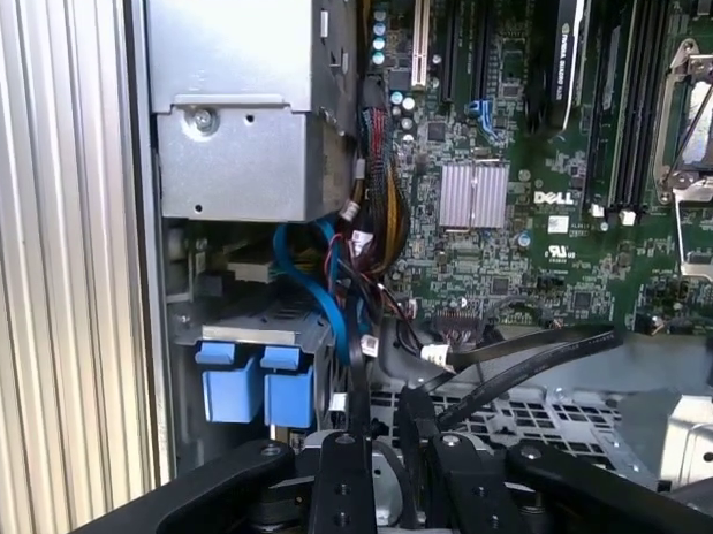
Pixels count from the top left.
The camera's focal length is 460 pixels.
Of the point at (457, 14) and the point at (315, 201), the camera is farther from the point at (457, 14).
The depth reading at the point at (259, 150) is 182 millimetres.
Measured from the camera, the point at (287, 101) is 176 millimetres away.
